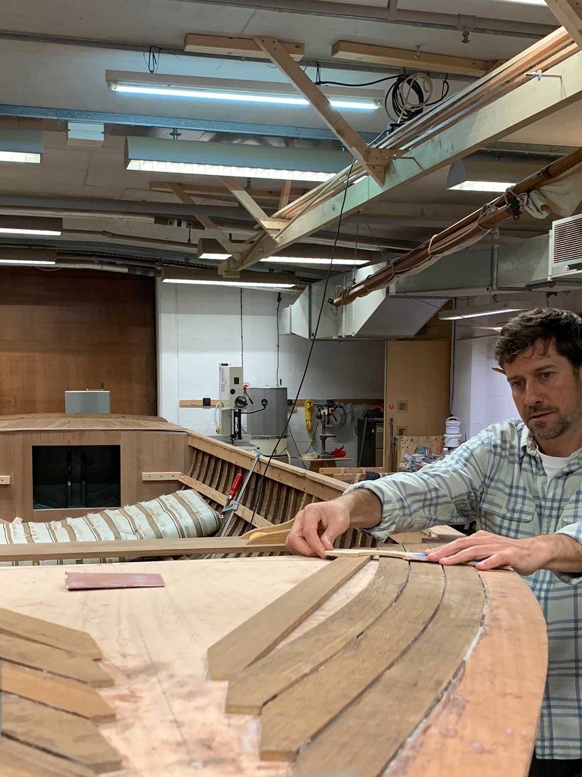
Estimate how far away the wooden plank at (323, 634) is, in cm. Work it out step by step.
Opposite edges: (227, 711), (409, 565)
True size ≈ 37.8 cm
Size in pixels = √((409 - 227)² + (711 - 565)²) = 233 px
Focal length ≈ 710 px
Distance from the camera = focal length × true size / size in pixels = 710 × 37.8 / 233 = 115.2 cm
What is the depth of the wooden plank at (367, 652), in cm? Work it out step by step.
Opposite edges: (261, 750), (443, 572)
True size ≈ 36.8 cm
Size in pixels = √((443 - 261)² + (750 - 572)²) = 255 px
Distance from the camera = focal length × true size / size in pixels = 710 × 36.8 / 255 = 102.5 cm
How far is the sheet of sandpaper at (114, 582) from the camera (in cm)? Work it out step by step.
Opposite edges: (65, 580), (164, 581)
True size ≈ 21.7 cm
Size in pixels = √((164 - 65)² + (581 - 580)²) = 99 px
Distance from the camera = focal length × true size / size in pixels = 710 × 21.7 / 99 = 155.6 cm
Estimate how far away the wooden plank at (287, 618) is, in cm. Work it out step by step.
Opposite edges: (208, 675), (369, 556)
True size ≈ 35.5 cm
Size in pixels = √((369 - 208)² + (675 - 556)²) = 200 px
Distance from the camera = focal length × true size / size in pixels = 710 × 35.5 / 200 = 126.0 cm
